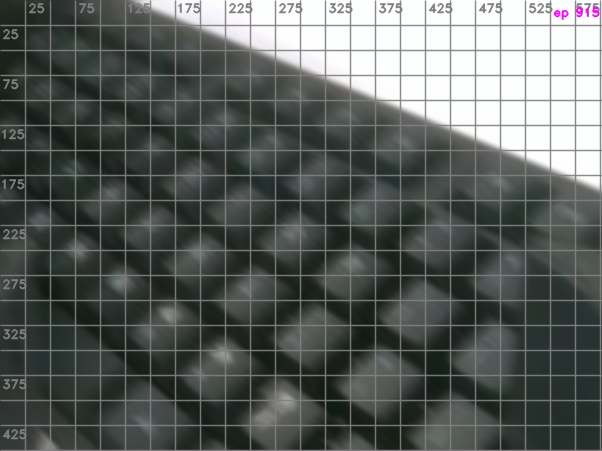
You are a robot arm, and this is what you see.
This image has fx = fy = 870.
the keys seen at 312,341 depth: 7.5in
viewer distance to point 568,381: 3.6in
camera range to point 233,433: 7.2in
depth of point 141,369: 7.8in
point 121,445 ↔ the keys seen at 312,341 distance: 1.8in
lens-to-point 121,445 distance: 7.1in
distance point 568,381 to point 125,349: 5.1in
